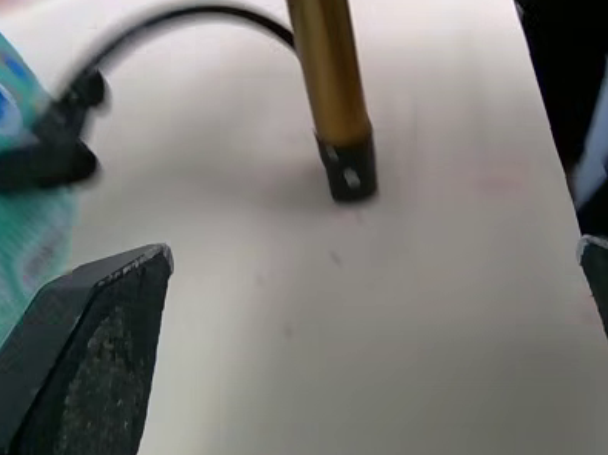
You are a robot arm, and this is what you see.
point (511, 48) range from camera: 52.9 cm
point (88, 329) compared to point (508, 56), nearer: Point (88, 329)
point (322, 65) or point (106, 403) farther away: Point (322, 65)
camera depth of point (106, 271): 8.2 cm
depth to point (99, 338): 7.2 cm
